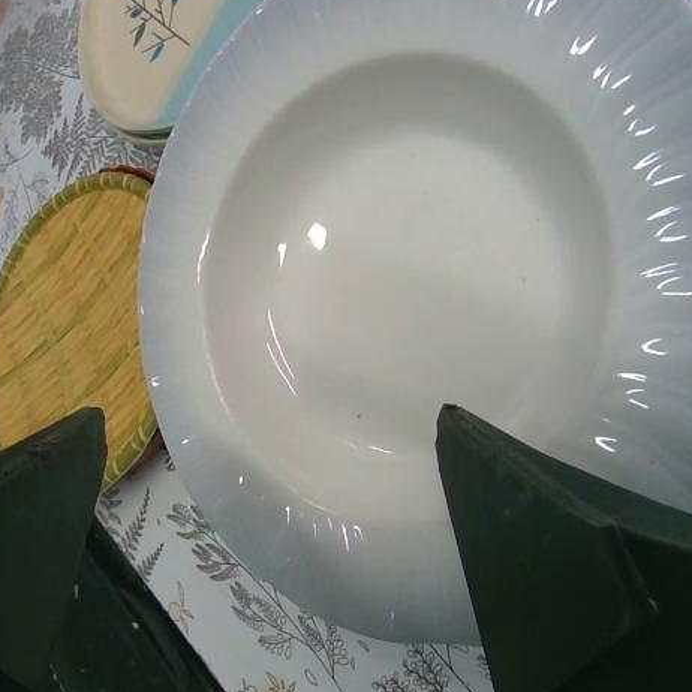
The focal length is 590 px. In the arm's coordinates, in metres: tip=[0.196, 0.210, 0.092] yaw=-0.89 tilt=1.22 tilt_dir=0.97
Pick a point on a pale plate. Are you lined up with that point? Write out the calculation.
Pale plate: pixel (471, 192)
Going straight down, the gripper lands at: (354, 433)
Error right in the image ≈ 0.045 m
Error up in the image ≈ 0.062 m
Image right, in the arm's axes = (cos(yaw), sin(yaw)) = (cos(-0.89), sin(-0.89)) = (0.629, -0.777)
Image up, in the arm's axes = (-sin(yaw), cos(yaw)) = (0.777, 0.629)
Move = error right · image right + error up · image up = 0.045 · (0.629, -0.777) + 0.062 · (0.777, 0.629) = (0.076, 0.004) m
Target = tip + move = (0.196, 0.210) + (0.076, 0.004) = (0.272, 0.214) m
Length of the move = √(0.076² + 0.004²) = 0.076 m
Lined up (within 0.02 m)? 0.076 ≥ 0.02, so no
